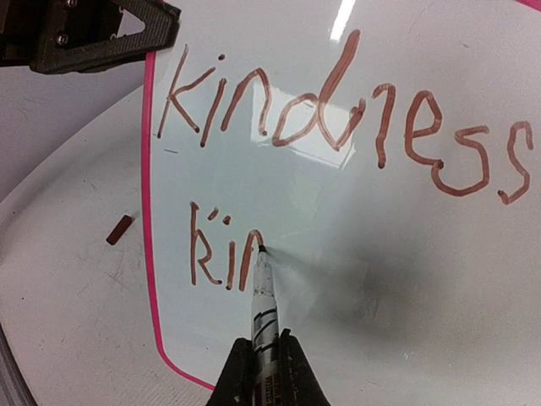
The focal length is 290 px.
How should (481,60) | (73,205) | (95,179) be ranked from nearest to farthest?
1. (481,60)
2. (73,205)
3. (95,179)

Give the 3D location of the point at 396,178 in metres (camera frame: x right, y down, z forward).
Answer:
(0.053, -0.010, 0.109)

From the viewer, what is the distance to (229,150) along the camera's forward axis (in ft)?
0.434

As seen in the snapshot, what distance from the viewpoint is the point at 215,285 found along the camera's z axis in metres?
0.159

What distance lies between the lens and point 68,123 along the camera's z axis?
1.665 ft

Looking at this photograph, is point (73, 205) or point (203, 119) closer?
point (203, 119)

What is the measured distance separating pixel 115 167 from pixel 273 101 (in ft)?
1.273

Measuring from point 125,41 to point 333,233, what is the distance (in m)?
0.136

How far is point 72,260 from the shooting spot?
1.041 feet

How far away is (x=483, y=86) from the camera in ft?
0.280

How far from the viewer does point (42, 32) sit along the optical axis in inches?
4.20

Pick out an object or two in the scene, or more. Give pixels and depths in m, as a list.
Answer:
- marker (263, 295): 0.110 m
- board (398, 278): 0.121 m
- cap (120, 229): 0.332 m

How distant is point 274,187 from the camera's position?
0.426ft

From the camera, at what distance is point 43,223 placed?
0.366 metres

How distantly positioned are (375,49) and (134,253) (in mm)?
315

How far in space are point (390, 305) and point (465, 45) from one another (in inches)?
4.73

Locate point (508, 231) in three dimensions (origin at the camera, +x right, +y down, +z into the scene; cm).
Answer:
(10.6, 1.2, 9.5)

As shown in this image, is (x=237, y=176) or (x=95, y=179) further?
(x=95, y=179)
